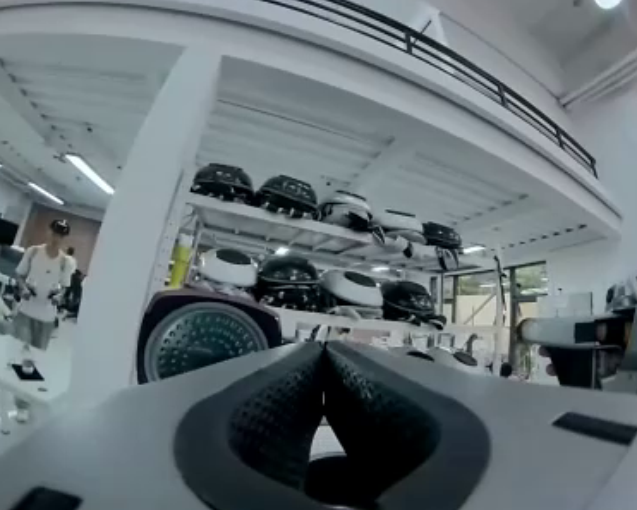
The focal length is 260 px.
Judging by eye, pixel (521, 267) is 4.75 m from the camera.
The depth of pixel (515, 309) is 4.67 m.
Out of pixel (308, 114) and pixel (107, 218), closest to the camera is pixel (107, 218).
From the lens, pixel (531, 234) is about 3.90 m away.
Measured in 3D, the distance from pixel (354, 90) to pixel (521, 267) is 5.50 m.
Seen from the camera, of pixel (81, 167) and pixel (354, 90) the further one is pixel (81, 167).
The direct distance between pixel (531, 234) and pixel (81, 167) works out to 6.95 m.
